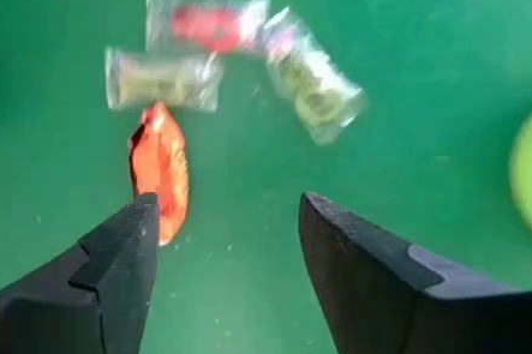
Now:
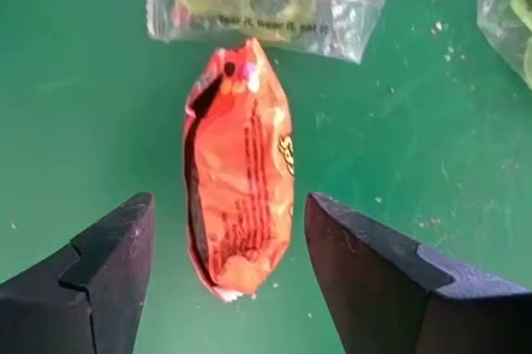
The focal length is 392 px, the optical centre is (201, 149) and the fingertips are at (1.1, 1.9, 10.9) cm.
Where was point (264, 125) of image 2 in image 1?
[166, 146]
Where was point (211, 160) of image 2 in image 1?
[141, 167]
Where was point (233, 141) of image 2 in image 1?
[151, 156]
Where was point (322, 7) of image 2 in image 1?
[192, 84]
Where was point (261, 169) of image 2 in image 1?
[166, 170]
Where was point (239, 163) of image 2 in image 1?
[155, 168]
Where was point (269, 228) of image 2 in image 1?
[174, 200]
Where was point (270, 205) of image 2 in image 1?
[173, 188]
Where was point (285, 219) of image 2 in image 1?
[182, 194]
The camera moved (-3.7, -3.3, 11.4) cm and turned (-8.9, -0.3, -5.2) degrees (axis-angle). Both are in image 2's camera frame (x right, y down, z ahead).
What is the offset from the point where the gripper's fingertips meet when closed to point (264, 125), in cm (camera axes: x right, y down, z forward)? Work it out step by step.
Same point in image 1: (166, 146)
Lens distortion: small
With the camera's turn undone = (166, 146) rotated by (8.9, 0.3, 5.2) degrees = (171, 82)
Disparity in x = 171 - 264 = -93 px
Pixels from centre = 171 - 201 = -30 px
Depth = (focal length * move right - pixels from centre * move ahead) / disparity = (392 * (-3.7) - (-30) * 11.4) / (-93) = (-1450.4 - (-342)) / (-93) = -1108.4 / (-93) = 11.9 cm
Right of the camera = (x - centre x) * depth / focal length = (264 - 201) * 11.9 / 392 = 1.9 cm
Down from the camera = (y - centre y) * depth / focal length = (125 - 149) * 11.9 / 392 = -0.7 cm
Offset = (right, down, depth) - fingertips = (1.9, -0.7, 11.9) - (1.1, 1.9, 10.9) = (0.8, -2.6, 1.0) cm
Between the fingers? no
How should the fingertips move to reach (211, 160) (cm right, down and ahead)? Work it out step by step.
Same point in image 1: (141, 167)
Lens distortion: small
With the camera's turn undone = (141, 167) rotated by (8.9, 0.3, 5.2) degrees = (144, 101)
Disparity in x = 144 - 211 = -67 px
Pixels from centre = 144 - 201 = -57 px
Depth = (focal length * move right - pixels from centre * move ahead) / disparity = (392 * (-3.7) - (-57) * 11.4) / (-67) = (-1450.4 - (-649.8)) / (-67) = -800.6 / (-67) = 11.9 cm
Right of the camera = (x - centre x) * depth / focal length = (211 - 201) * 11.9 / 392 = 0.3 cm
Down from the camera = (y - centre y) * depth / focal length = (160 - 149) * 11.9 / 392 = 0.3 cm
Offset = (right, down, depth) - fingertips = (0.3, 0.3, 11.9) - (1.1, 1.9, 10.9) = (-0.8, -1.6, 1.0) cm
Between the fingers? maybe
